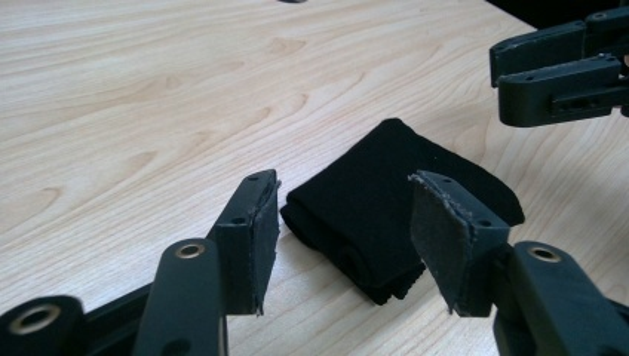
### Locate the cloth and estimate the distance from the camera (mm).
(371, 200), 153 mm

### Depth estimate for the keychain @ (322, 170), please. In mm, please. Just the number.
Keychain not found

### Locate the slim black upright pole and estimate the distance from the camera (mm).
No slim black upright pole in view

